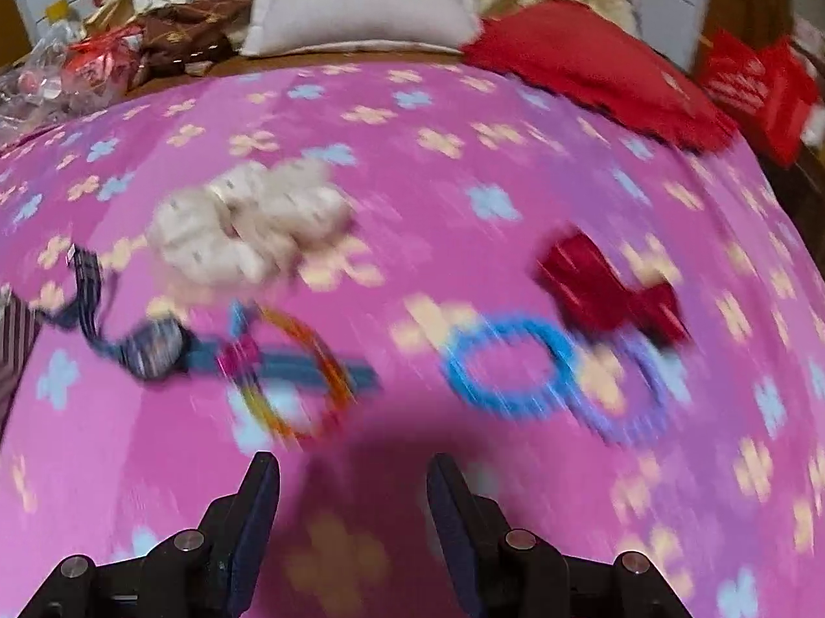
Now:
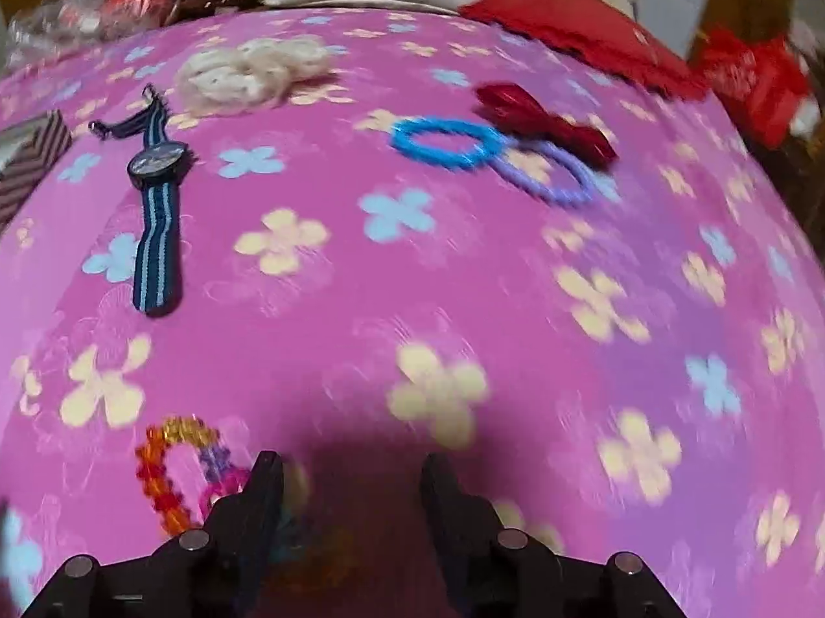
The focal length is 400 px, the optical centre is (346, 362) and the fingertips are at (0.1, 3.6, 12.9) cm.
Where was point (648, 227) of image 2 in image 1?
[711, 423]
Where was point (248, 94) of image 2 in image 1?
[246, 277]
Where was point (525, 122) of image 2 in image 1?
[597, 308]
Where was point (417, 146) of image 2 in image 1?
[477, 384]
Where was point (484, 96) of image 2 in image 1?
[548, 268]
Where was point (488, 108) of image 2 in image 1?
[552, 281]
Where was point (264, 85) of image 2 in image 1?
[264, 264]
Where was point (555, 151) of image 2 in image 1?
[626, 342]
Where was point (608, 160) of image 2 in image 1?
[679, 338]
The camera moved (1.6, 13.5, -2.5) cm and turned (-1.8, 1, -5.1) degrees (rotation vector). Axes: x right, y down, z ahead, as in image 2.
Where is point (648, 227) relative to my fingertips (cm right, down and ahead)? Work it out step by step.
In image 1: (711, 423)
Lens distortion: too large to triangulate
Depth by eye ≈ 18.9 cm
Right of the camera ≈ 19.1 cm
Down from the camera ≈ -8.6 cm
Offset = (right, down, depth) - fingertips = (19.1, -8.6, 18.9) - (0.1, 3.6, 12.9) = (19.0, -12.2, 6.0) cm
Between the fingers? no
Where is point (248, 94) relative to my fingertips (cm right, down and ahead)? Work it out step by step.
In image 1: (246, 277)
Lens distortion: too large to triangulate
Depth by eye ≈ 23.4 cm
Right of the camera ≈ -7.0 cm
Down from the camera ≈ -19.2 cm
Offset = (right, down, depth) - fingertips = (-7.0, -19.2, 23.4) - (0.1, 3.6, 12.9) = (-7.1, -22.8, 10.5) cm
Between the fingers? no
